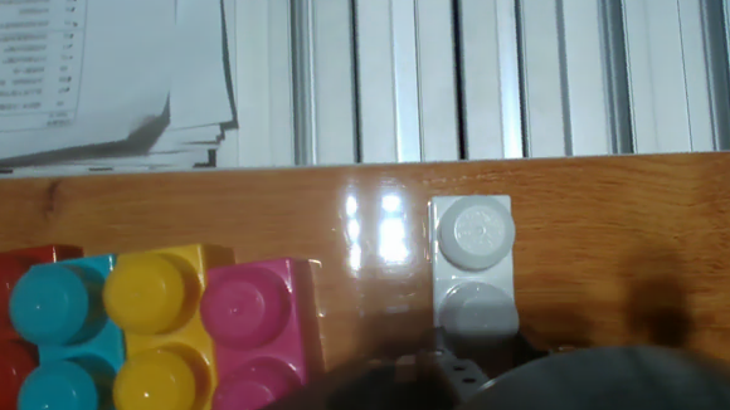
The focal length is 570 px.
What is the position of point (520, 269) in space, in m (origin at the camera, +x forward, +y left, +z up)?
(0.237, -0.066, -0.027)

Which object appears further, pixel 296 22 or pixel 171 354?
pixel 296 22

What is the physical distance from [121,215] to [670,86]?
0.244m

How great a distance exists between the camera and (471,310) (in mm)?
189

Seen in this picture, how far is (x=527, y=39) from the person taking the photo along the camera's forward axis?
25.3cm

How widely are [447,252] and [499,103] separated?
7.9cm

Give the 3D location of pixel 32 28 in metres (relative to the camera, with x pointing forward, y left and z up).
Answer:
(0.257, 0.146, 0.077)

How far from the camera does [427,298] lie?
23.8 centimetres

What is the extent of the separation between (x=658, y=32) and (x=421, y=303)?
0.522ft

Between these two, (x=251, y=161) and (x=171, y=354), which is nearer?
(x=171, y=354)

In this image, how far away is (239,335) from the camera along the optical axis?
18.3 centimetres

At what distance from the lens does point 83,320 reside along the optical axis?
0.621ft

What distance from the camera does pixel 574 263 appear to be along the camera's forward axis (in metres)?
0.237

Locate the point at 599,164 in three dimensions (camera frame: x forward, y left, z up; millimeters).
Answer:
(242, -101, 18)

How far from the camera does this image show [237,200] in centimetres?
24.6

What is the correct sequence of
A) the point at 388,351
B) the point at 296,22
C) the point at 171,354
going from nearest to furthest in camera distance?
1. the point at 171,354
2. the point at 388,351
3. the point at 296,22

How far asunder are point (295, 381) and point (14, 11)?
0.677ft

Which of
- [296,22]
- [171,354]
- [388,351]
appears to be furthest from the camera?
[296,22]

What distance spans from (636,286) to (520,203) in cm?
5.9

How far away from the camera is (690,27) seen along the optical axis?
24.9cm

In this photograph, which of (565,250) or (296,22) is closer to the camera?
(565,250)

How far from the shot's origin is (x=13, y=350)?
0.206 m

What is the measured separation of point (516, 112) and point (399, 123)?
0.170ft
